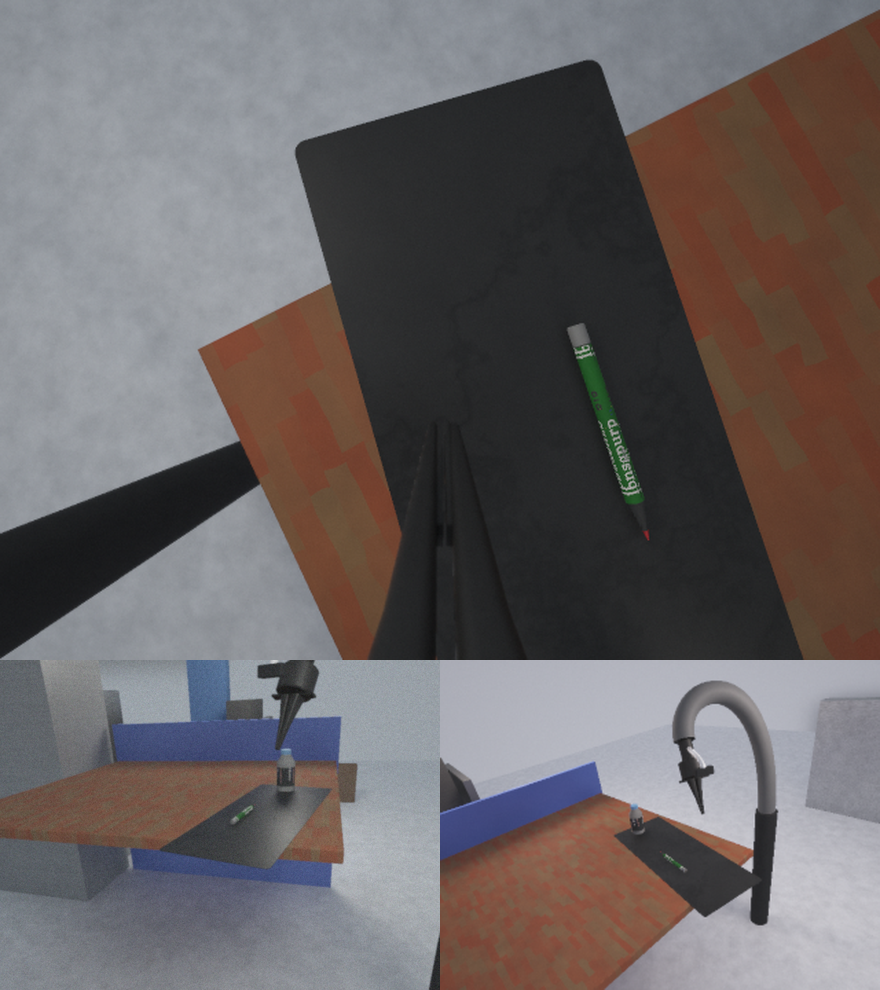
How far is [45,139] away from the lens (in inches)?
38.41

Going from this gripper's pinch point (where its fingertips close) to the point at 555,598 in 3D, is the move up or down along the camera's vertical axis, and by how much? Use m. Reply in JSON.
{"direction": "down", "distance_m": 0.149}

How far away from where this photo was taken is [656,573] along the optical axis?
0.972ft

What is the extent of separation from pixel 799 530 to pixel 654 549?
0.100 m

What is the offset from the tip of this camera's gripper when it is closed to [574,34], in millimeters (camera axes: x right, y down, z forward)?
(302, -700, 860)

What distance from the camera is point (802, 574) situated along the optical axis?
0.975 feet

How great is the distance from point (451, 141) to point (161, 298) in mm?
879

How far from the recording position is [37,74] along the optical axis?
0.987 m

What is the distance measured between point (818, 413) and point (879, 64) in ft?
0.859

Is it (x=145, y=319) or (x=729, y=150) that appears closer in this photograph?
(x=729, y=150)

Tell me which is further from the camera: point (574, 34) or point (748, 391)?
point (574, 34)

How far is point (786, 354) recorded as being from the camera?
0.308 m

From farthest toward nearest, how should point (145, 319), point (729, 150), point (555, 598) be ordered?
point (145, 319), point (729, 150), point (555, 598)

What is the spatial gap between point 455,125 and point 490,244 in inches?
3.57

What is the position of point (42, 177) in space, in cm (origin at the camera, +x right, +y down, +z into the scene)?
(-87.7, -33.5, 96.9)

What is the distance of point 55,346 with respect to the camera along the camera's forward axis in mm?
941

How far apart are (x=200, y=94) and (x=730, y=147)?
3.522ft

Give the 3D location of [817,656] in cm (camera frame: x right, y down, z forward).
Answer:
(25.2, 21.8, 29.3)

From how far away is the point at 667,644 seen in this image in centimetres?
29.3

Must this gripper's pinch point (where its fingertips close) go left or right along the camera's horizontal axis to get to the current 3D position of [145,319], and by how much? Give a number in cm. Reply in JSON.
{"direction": "left", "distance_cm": 63.2}

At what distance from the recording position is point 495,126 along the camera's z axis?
1.049 feet

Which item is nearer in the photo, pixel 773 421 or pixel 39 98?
pixel 773 421

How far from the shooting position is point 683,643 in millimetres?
293

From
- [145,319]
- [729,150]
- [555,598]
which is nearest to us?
[555,598]

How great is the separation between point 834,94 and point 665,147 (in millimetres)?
133

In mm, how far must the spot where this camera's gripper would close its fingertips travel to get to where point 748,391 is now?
275

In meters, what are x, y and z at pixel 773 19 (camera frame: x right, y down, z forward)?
(0.755, -0.702, 0.996)
